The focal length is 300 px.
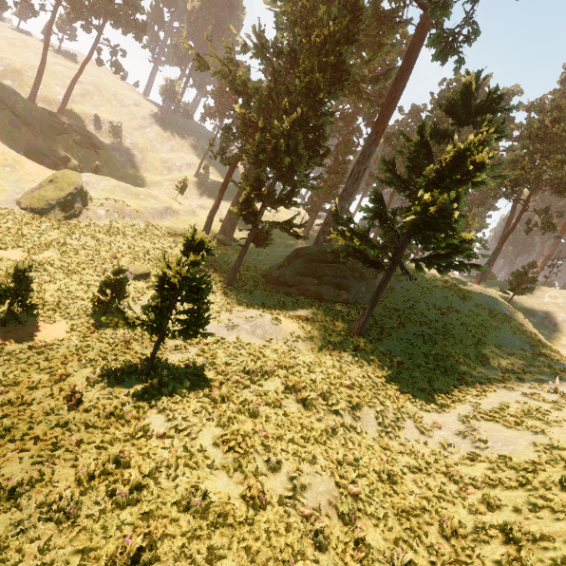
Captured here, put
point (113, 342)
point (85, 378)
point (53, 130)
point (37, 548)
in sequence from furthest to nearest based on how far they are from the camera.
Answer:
point (53, 130) → point (113, 342) → point (85, 378) → point (37, 548)

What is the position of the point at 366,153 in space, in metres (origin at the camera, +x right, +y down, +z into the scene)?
(7.55, -11.83, 27.64)

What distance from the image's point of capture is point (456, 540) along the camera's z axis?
858 centimetres

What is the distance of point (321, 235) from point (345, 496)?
914 inches

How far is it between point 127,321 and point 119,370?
279cm

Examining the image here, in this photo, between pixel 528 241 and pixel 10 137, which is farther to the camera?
pixel 528 241

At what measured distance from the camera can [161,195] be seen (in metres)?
42.9

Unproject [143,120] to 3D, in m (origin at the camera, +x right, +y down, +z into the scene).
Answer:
(-33.77, -39.52, 72.19)

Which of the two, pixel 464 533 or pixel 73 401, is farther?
pixel 73 401

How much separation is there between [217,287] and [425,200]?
17.4m

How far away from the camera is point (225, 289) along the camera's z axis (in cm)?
2610

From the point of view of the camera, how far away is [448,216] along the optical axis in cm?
1499

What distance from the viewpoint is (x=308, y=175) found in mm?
26752

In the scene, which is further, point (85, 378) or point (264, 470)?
point (85, 378)

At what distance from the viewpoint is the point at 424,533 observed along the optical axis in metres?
8.86

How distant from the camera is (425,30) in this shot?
81.6 ft

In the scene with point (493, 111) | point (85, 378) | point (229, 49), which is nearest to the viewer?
point (85, 378)

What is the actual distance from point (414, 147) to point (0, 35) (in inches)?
3889

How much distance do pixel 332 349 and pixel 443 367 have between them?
7300mm

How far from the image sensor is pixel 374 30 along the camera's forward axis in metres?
34.6

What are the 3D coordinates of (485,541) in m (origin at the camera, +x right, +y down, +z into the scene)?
(5.30, 6.76, 8.20)

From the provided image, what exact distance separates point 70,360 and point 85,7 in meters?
72.2

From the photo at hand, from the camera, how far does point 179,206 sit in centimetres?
4303
